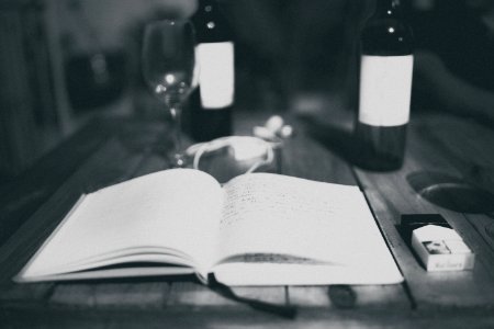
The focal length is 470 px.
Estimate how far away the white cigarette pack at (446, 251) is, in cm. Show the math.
Opposite edges: (412, 248), (470, 249)
Actual size ~ 6.0 cm
Size in pixels = sqrt((470 - 412)**2 + (249 - 248)**2) = 58 px
Depth = focal length * actual size / size in pixels = 470 * 6.0 / 58 = 48.6 cm
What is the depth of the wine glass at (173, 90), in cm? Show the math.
Opposite edges: (172, 20), (172, 166)
Actual size ~ 24.5 cm
Size in pixels = 166 - 20 = 146 px
Depth = focal length * actual size / size in pixels = 470 * 24.5 / 146 = 78.9 cm
